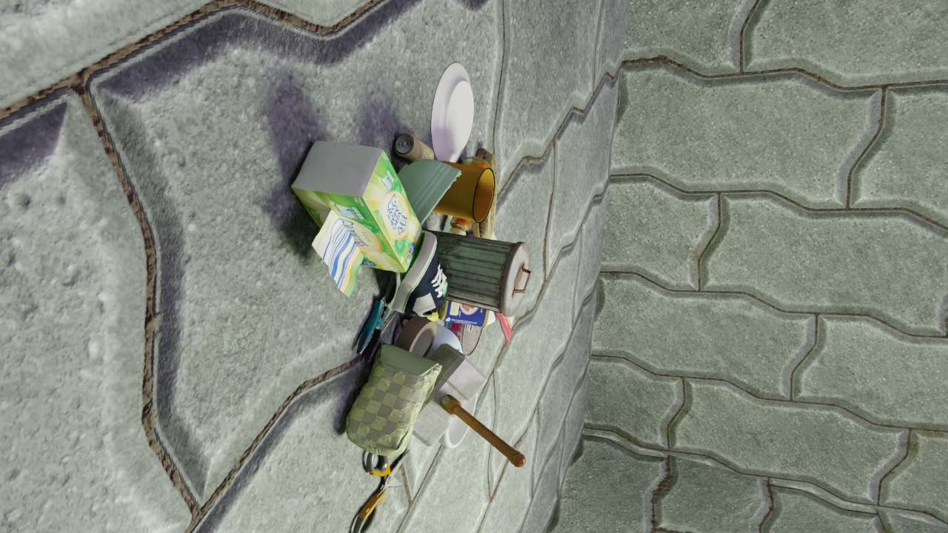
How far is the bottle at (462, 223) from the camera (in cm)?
131.9
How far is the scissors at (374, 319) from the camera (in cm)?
109.5
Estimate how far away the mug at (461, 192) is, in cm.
124.2
